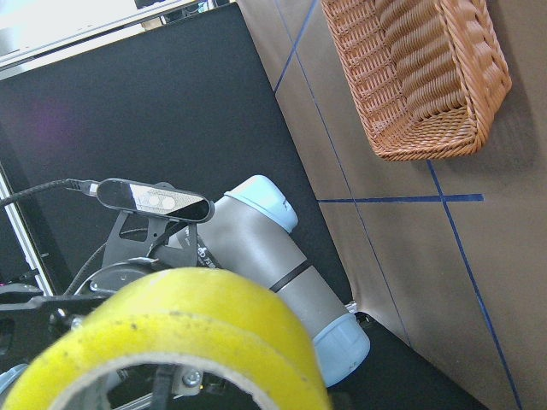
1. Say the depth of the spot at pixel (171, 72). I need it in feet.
The depth is 4.3 feet.
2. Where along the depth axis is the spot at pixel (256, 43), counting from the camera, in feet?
Estimated at 4.3 feet.
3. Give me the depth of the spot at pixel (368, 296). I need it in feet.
Somewhere near 4.0 feet.
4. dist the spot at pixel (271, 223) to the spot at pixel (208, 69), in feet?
I'd say 3.3 feet.
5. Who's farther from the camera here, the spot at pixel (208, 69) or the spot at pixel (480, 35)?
Looks like the spot at pixel (208, 69).
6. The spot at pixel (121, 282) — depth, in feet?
Roughly 0.9 feet from the viewpoint.
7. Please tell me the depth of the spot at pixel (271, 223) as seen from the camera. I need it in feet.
Roughly 1.5 feet.
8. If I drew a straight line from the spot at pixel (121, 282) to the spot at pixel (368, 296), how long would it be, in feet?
~3.4 feet
